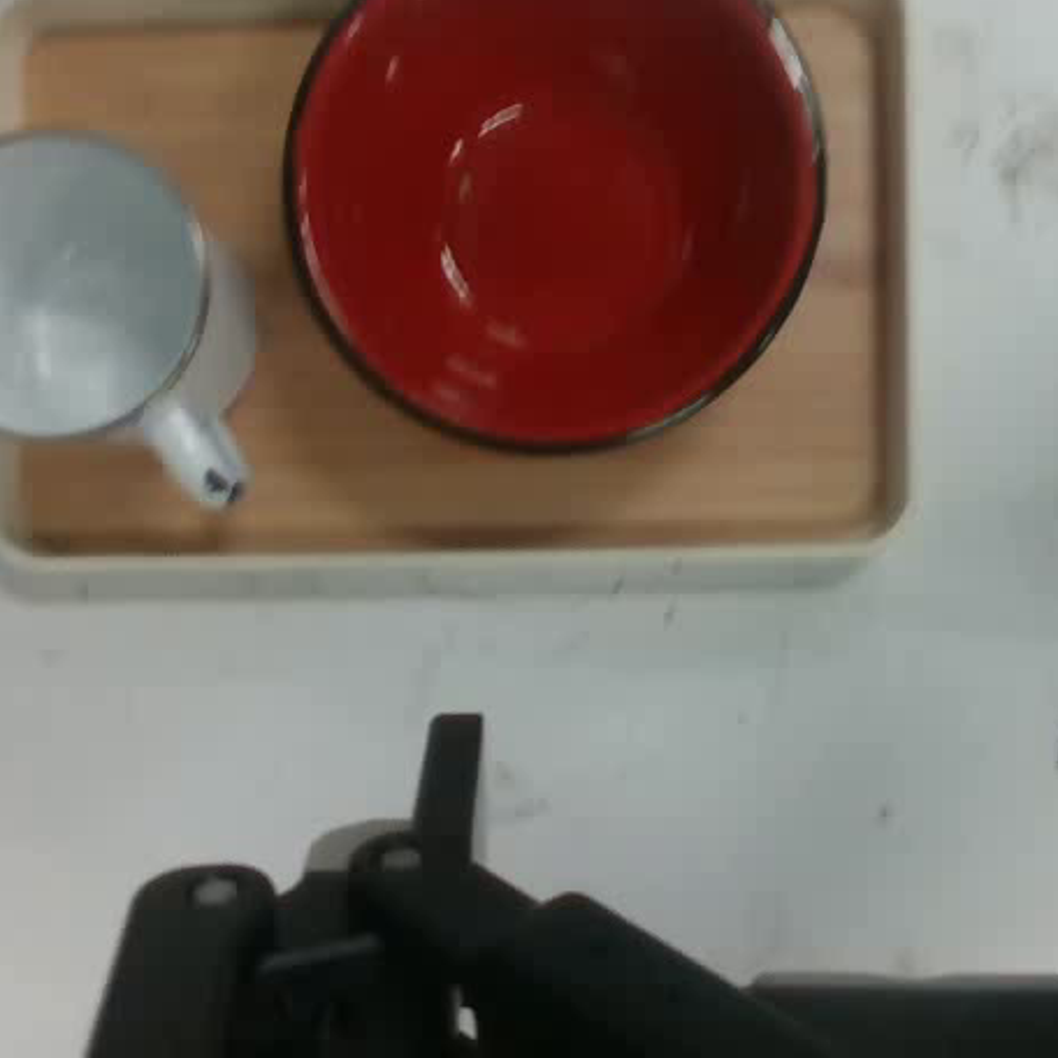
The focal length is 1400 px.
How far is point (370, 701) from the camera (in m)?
0.47
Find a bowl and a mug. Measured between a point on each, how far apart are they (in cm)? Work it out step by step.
Bowl: pixel (553, 189), depth: about 46.4 cm
Mug: pixel (59, 291), depth: about 41.0 cm
Difference in the image plane: about 15.0 cm
Depth difference = 46.4 - 41.0 = 5.4 cm
Total distance = sqrt(difference in the image plane^2 + depth difference^2) = sqrt(15.0^2 + 5.4^2) = 15.9 cm
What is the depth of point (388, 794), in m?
0.47
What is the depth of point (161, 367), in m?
0.41
